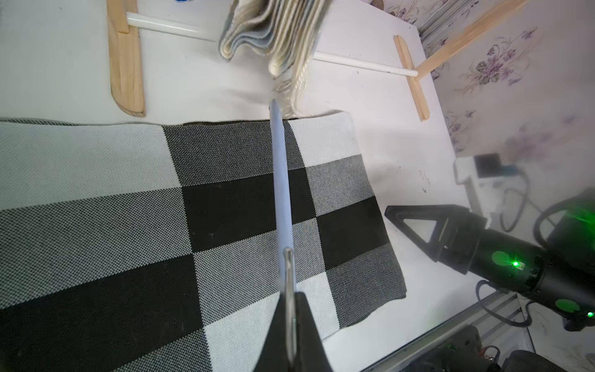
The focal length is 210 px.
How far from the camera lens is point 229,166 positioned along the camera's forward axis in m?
0.273

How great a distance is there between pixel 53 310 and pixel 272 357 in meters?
0.237

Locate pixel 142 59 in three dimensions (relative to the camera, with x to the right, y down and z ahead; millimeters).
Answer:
(-192, -148, 265)

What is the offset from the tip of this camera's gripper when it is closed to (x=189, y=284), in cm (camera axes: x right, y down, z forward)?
(-11.2, 5.1, 13.0)

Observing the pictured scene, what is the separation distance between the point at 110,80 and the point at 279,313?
0.978ft

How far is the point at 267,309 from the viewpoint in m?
0.254

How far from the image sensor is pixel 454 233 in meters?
0.244

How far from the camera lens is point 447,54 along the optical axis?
0.461 meters

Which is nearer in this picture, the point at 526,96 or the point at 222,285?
the point at 222,285

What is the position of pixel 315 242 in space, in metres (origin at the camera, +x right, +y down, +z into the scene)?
(0.030, 0.080, 0.301)

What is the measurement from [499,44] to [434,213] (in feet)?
1.946

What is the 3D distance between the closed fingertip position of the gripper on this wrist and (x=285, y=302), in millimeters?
12

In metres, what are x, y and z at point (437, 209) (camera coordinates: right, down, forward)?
(0.173, 0.029, 0.251)

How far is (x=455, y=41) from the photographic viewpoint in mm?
443

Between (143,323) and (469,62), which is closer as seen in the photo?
(143,323)

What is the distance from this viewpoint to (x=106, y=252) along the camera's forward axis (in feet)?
0.662

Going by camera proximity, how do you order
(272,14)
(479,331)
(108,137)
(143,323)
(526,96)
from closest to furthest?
(143,323) < (108,137) < (272,14) < (479,331) < (526,96)

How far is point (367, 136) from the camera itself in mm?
417

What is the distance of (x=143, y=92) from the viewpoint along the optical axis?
251 millimetres

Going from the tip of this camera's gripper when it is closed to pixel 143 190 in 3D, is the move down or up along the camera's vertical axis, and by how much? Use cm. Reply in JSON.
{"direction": "up", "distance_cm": 4.3}

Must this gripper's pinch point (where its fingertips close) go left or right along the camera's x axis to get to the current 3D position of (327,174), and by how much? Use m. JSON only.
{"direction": "right", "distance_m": 0.055}

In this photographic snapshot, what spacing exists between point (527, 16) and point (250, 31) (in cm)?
68.3

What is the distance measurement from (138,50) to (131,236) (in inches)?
8.21

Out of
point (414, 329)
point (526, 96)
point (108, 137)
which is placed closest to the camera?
point (108, 137)

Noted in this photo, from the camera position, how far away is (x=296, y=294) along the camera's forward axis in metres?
0.088

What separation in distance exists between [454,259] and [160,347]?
12.91 inches
